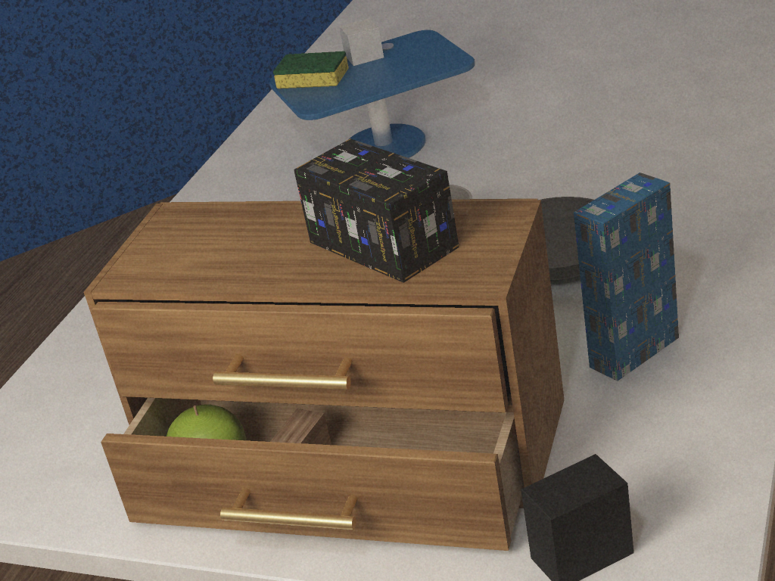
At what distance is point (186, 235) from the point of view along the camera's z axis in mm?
1214

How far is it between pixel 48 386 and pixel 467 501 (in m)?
0.576

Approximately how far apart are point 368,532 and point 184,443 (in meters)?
0.178

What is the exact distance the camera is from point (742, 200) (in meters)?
1.538

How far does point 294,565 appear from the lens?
1.144 metres

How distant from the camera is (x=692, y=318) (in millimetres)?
1355

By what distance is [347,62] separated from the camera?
176.3cm

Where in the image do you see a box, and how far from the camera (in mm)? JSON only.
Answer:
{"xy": [578, 520], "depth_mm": 1041}

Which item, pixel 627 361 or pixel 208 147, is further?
pixel 208 147

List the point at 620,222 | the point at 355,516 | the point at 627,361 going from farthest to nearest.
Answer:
the point at 627,361 > the point at 620,222 > the point at 355,516

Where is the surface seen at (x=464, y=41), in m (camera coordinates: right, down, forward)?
(0.123, -0.398, 2.095)

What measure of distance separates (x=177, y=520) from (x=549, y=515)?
36.1 centimetres

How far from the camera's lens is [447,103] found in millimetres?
1905

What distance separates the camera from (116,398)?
1407mm

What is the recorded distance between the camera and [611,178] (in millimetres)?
1636

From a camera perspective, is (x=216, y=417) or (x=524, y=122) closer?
(x=216, y=417)

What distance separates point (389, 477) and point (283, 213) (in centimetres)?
27.8

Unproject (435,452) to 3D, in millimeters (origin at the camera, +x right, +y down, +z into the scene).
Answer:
(39, 133, 1075)
